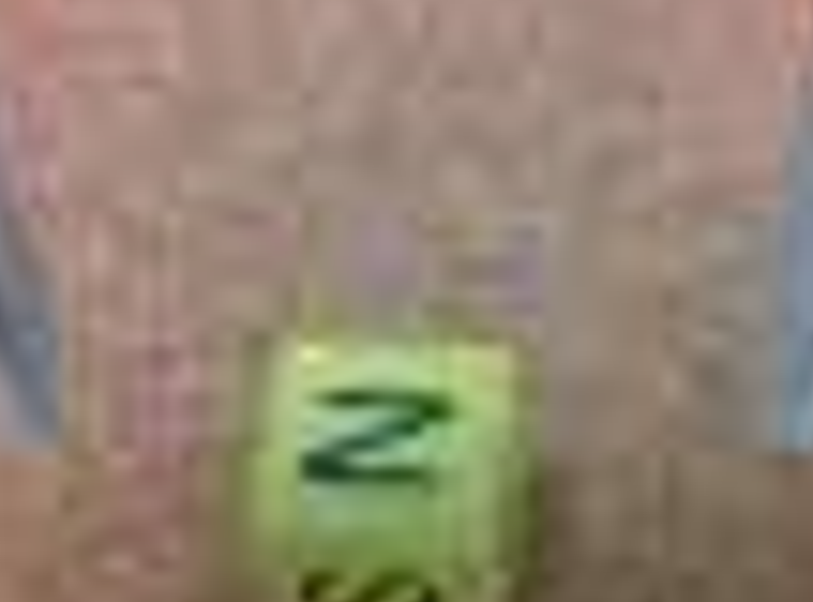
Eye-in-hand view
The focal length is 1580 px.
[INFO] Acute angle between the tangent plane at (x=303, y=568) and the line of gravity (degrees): 0
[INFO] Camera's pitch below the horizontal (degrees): 51
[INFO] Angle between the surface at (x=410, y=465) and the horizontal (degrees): 1
